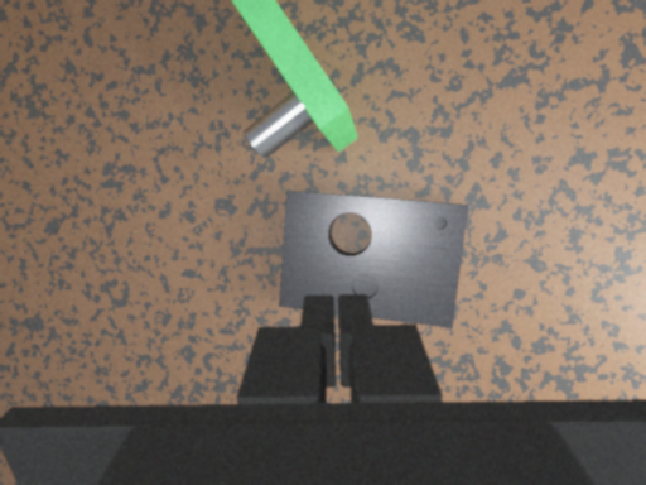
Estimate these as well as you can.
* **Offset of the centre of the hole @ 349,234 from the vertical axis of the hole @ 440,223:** 8.2 centimeters
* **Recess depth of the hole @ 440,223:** 0.7 centimeters
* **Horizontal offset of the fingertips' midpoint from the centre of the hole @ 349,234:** 1.5 centimeters
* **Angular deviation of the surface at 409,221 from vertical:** 90°
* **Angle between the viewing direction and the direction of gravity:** 11°
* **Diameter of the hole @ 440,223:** 1.1 centimeters
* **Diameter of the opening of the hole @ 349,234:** 4.2 centimeters
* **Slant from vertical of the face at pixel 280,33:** 90°
